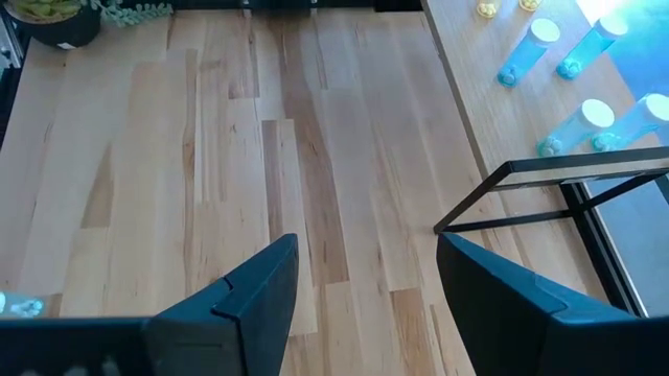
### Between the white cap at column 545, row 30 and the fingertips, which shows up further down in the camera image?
The fingertips

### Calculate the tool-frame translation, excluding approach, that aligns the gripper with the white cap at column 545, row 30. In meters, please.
0.166m to the right / 0.081m up

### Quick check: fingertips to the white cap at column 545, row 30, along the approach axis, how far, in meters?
Approximately 0.227m

